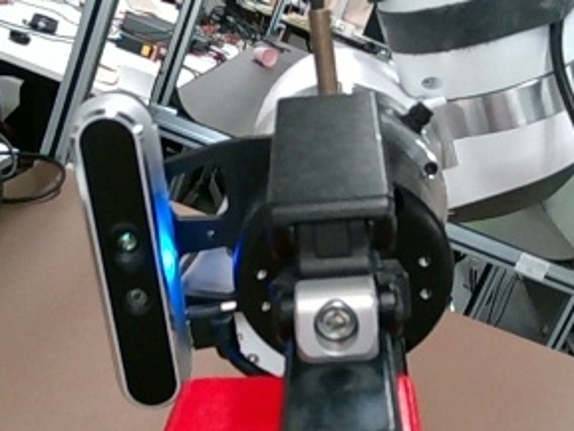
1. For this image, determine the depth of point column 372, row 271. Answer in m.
roughly 0.151m
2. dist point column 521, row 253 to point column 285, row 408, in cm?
roughly 196.2cm
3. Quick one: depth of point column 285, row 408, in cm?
roughly 13.3cm
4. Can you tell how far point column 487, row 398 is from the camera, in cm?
roughly 106.7cm
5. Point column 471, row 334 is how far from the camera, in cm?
roughly 126.2cm
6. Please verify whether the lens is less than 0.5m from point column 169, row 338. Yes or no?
yes
